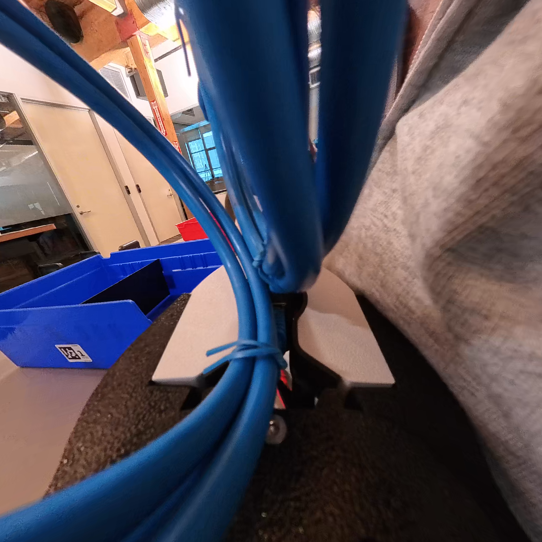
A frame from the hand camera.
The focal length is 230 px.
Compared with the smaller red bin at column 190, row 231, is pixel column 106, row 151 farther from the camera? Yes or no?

yes

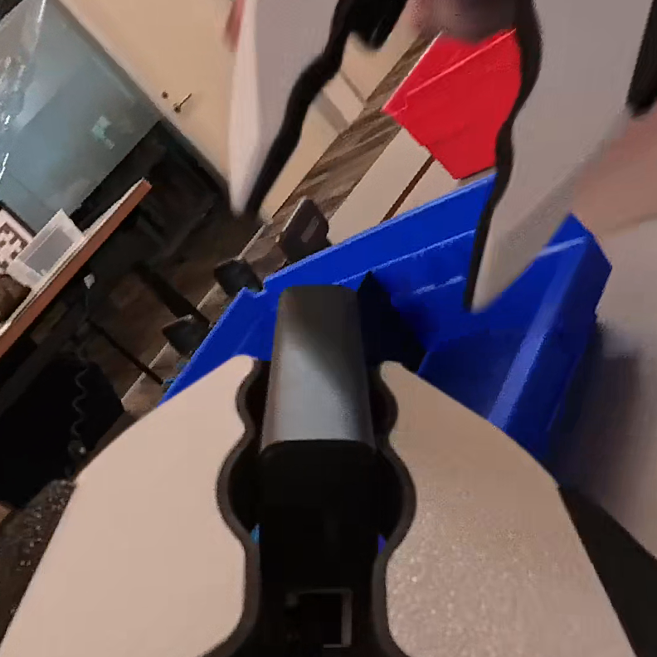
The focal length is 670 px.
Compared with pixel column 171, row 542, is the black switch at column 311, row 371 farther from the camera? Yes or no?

yes

